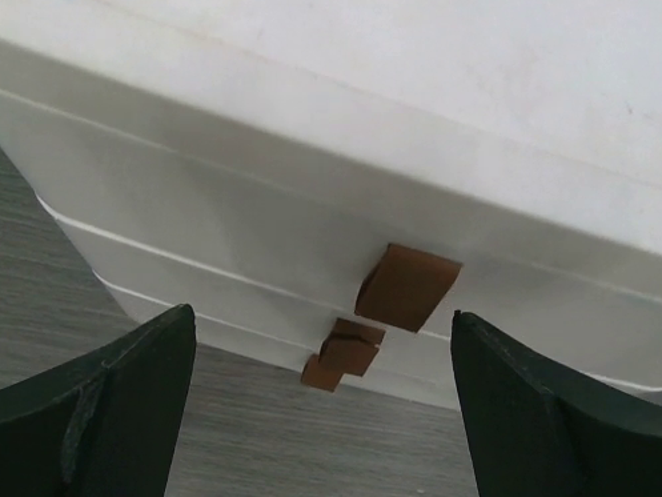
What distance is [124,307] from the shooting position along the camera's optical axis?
0.992 feet

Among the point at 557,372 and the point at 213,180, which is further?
the point at 213,180

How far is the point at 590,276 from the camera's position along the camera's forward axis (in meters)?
0.124

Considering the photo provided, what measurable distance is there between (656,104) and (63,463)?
0.511ft

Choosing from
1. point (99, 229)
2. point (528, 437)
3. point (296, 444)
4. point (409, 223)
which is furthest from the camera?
point (296, 444)

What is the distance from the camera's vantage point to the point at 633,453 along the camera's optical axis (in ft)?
0.197

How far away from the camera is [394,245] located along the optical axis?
13.6 centimetres

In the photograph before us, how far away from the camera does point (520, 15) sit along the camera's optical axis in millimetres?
139

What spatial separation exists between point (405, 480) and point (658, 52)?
268 millimetres

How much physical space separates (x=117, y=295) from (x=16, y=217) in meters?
0.120

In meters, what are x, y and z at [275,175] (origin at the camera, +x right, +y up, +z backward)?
(-0.013, 0.017, -0.119)

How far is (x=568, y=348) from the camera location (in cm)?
17.3

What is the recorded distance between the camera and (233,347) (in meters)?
0.314

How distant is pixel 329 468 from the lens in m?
0.313

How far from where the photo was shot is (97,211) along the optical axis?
6.62 inches

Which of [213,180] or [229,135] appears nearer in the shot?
[229,135]

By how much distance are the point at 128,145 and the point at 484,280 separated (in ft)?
0.320

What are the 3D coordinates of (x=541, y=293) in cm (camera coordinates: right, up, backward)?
(5.7, -1.2, -14.0)

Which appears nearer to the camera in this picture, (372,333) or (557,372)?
(557,372)

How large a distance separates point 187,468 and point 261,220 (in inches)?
8.55

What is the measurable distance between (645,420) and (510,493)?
3.7cm

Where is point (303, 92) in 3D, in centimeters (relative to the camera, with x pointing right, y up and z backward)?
(-0.6, 3.2, -10.8)

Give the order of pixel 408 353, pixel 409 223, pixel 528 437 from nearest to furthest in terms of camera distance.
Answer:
pixel 528 437, pixel 409 223, pixel 408 353
